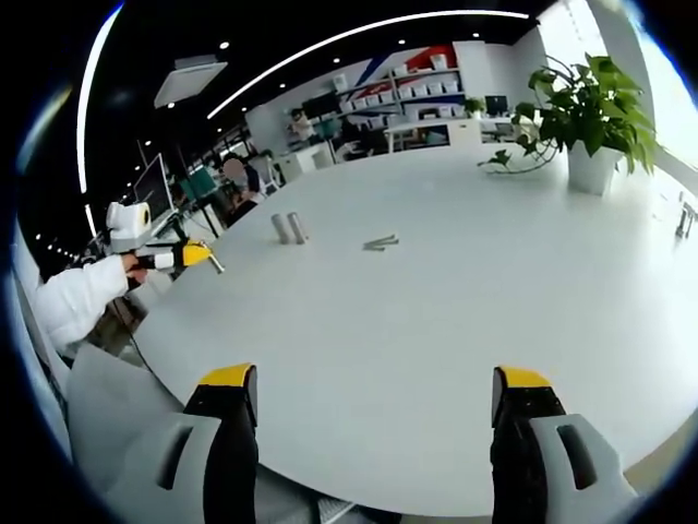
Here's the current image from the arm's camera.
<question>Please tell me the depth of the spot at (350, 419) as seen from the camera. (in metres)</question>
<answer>approx. 0.169m</answer>
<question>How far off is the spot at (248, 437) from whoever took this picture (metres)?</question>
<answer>approx. 0.082m</answer>
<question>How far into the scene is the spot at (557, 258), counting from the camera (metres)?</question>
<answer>approx. 0.235m</answer>
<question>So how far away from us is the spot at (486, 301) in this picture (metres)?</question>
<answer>approx. 0.227m</answer>
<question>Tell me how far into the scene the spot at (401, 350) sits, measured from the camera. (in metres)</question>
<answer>approx. 0.214m</answer>
